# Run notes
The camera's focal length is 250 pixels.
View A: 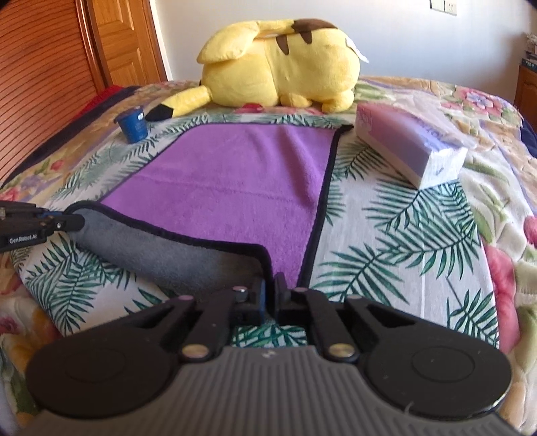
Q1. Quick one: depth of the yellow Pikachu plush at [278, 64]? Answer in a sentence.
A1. The camera is separated from the yellow Pikachu plush at [278, 64] by 472 mm.

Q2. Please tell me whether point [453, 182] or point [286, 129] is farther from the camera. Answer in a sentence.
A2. Checking point [453, 182] against point [286, 129], the farther from the camera turns out to be point [286, 129].

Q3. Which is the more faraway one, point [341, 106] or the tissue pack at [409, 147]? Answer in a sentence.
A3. Of point [341, 106] and the tissue pack at [409, 147], the camera is farther from point [341, 106].

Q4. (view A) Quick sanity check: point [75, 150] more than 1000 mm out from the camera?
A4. no

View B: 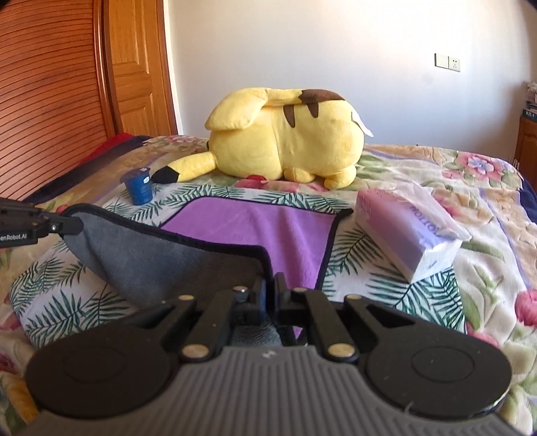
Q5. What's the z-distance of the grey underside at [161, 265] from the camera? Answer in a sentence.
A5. The grey underside at [161, 265] is at a depth of 178 mm.

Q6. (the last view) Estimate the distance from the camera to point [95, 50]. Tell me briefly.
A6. The depth of point [95, 50] is 598 mm.

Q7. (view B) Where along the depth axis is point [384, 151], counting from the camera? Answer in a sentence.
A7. From the look of it, point [384, 151] is 692 mm from the camera.

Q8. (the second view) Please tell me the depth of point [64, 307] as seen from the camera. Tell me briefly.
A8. The distance from the camera to point [64, 307] is 240 mm.

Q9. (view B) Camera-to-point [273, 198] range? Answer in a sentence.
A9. The estimated depth of point [273, 198] from the camera is 465 mm.

